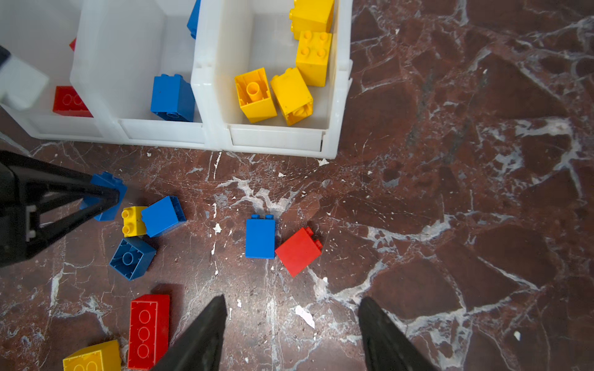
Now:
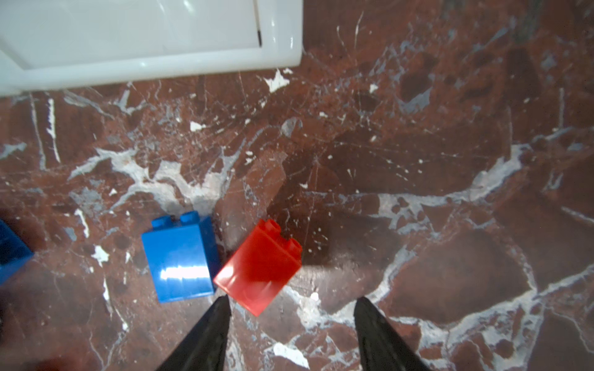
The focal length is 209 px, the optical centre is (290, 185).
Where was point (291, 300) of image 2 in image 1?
[311, 278]
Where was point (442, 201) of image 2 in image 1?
[404, 238]
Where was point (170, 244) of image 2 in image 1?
[259, 227]
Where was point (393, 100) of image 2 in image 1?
[379, 180]
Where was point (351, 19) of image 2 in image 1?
[361, 141]
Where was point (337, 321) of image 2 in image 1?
[336, 300]
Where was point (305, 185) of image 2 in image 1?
[329, 214]
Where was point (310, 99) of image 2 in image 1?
[337, 172]
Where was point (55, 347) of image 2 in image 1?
[176, 276]
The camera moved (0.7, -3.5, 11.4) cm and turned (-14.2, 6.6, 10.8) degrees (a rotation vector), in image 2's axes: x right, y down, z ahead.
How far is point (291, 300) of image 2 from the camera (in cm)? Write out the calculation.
Same point in image 1: (311, 278)
Lens distortion: small, but non-square pixels can throw off triangulation
Depth by eye ~ 13.2 cm
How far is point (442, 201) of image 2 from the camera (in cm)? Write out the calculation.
Same point in image 1: (404, 238)
Lens distortion: small
With the camera's turn undone = (404, 238) rotated by (14.2, -6.6, -10.8) degrees = (375, 166)
Shift in x = 375 - 442 = -67 px
Pixels from centre = 375 - 290 = 85 px
Depth = (focal length * move right - pixels from centre * move ahead) / shift = (209 * 0.7 - 85 * 11.4) / (-67) = (146.3 - 969) / (-67) = -822.7 / (-67) = 12.3 cm
